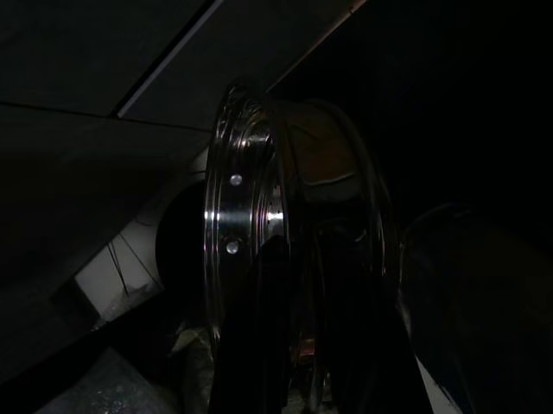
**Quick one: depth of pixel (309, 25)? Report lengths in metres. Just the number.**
0.471

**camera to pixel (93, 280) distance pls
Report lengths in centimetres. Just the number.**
77.4

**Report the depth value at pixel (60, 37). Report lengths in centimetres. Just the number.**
22.6

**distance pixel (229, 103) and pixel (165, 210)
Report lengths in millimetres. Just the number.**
540

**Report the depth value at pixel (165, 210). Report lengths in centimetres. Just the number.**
69.2

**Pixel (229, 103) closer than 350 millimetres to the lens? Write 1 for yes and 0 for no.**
1

